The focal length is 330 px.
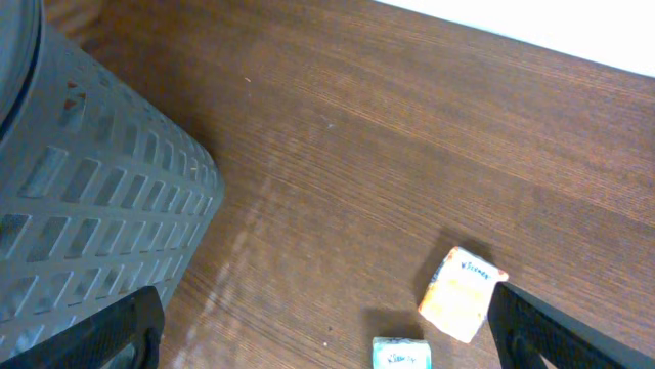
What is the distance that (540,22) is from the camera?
34.7cm

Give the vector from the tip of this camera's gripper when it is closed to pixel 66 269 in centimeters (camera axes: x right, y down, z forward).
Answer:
(-14.2, 1.2, 8.4)

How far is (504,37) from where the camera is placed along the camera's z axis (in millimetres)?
383

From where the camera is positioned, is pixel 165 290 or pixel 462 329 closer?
pixel 462 329

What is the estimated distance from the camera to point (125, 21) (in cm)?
48.5

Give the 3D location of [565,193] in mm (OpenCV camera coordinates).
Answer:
(245, 8, 340)

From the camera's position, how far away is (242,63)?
43.6 cm

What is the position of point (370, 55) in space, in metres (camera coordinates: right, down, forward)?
(0.053, -0.158, 0.406)

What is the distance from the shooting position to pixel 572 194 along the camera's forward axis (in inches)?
13.32

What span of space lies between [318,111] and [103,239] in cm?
26.9

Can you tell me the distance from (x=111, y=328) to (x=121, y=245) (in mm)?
174

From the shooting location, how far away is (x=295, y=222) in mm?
382

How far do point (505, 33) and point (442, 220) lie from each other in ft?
0.755

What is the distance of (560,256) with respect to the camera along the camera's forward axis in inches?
12.96

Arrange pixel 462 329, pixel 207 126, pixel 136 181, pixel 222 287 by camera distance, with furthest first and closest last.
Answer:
pixel 207 126
pixel 222 287
pixel 462 329
pixel 136 181

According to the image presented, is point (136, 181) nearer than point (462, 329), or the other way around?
point (136, 181)

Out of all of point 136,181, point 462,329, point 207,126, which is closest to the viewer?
point 136,181

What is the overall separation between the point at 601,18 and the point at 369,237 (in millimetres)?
309

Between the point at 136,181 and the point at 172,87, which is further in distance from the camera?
the point at 172,87

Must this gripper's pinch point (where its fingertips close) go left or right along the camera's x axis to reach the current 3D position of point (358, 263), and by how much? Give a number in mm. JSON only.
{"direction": "right", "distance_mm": 34}

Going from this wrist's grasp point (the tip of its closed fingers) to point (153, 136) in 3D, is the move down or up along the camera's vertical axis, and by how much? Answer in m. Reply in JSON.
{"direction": "up", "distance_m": 0.064}

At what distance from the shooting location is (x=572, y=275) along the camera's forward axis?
324mm

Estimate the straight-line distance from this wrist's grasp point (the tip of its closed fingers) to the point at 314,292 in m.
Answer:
0.281

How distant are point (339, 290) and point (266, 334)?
94 mm

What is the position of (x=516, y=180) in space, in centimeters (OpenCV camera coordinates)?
(20.0, -0.5, 35.0)

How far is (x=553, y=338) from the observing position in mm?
70

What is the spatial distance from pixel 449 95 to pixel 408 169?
0.099 meters
